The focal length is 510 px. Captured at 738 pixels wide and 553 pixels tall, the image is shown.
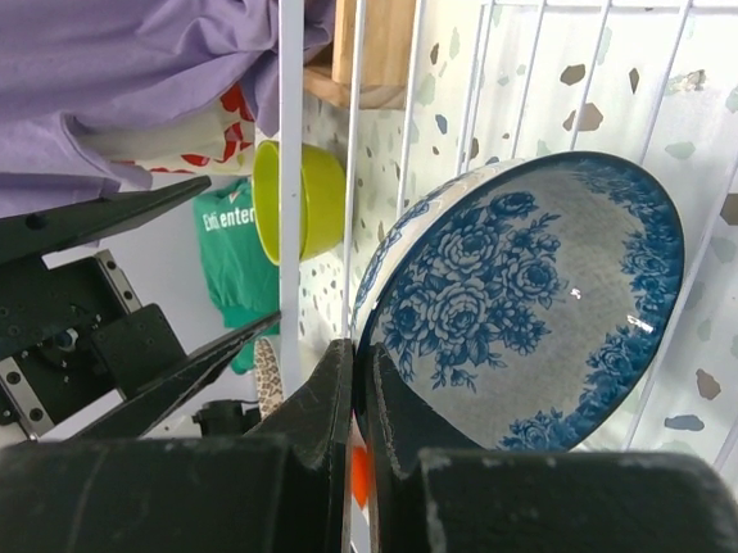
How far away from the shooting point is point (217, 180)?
835 millimetres

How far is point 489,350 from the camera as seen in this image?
0.180 m

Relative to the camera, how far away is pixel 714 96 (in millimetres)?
170

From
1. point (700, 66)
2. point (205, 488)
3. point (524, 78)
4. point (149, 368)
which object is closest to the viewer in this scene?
point (205, 488)

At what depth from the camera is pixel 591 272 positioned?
17.4 centimetres

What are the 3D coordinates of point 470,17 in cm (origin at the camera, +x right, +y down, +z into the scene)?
(5.6, -14.3, 27.9)

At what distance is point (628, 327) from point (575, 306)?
2.0cm

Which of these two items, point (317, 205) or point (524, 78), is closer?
point (524, 78)

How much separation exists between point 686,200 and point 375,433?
0.534ft

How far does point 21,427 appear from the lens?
0.756ft

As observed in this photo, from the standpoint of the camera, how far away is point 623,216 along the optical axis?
159mm

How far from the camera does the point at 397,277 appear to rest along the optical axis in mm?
124

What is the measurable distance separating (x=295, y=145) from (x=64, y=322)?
14.7cm

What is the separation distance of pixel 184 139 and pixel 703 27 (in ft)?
1.282

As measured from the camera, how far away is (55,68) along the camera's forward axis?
385 millimetres

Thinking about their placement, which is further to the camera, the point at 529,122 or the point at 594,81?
the point at 529,122

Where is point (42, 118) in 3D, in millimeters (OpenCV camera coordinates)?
(-235, -114, 361)

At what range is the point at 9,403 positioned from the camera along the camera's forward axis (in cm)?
22.8

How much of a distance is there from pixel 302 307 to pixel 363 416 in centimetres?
53.6

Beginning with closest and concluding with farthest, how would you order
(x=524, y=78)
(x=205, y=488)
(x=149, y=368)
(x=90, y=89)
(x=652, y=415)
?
1. (x=205, y=488)
2. (x=652, y=415)
3. (x=524, y=78)
4. (x=149, y=368)
5. (x=90, y=89)

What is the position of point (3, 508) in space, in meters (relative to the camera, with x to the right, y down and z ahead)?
(-0.023, 0.015, 0.031)

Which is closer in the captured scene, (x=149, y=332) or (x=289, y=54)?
(x=289, y=54)

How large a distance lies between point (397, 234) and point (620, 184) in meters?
0.070
